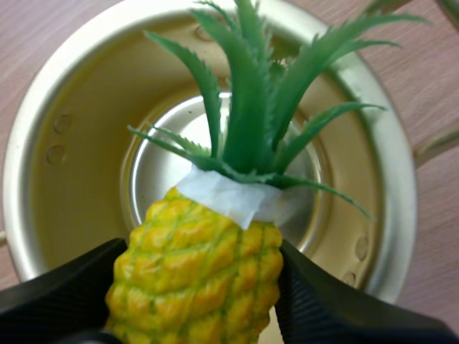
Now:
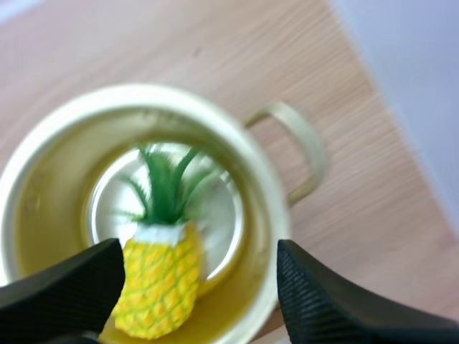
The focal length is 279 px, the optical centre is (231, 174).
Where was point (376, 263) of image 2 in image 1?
out of view
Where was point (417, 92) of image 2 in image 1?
out of view
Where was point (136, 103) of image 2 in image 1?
[177, 11]
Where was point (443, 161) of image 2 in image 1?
out of view
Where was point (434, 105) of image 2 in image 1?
out of view
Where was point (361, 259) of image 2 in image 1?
out of view
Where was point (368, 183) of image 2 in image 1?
out of view
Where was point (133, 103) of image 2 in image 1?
[173, 11]
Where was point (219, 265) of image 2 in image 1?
hidden
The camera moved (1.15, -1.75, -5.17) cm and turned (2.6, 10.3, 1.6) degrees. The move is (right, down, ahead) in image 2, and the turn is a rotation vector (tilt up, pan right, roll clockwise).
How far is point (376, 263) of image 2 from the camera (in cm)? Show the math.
Match in image 1: out of view, so can't triangulate
Depth ≈ 22.0 cm
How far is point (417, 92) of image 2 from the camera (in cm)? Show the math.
Match in image 1: out of view, so can't triangulate
Depth ≈ 20.9 cm
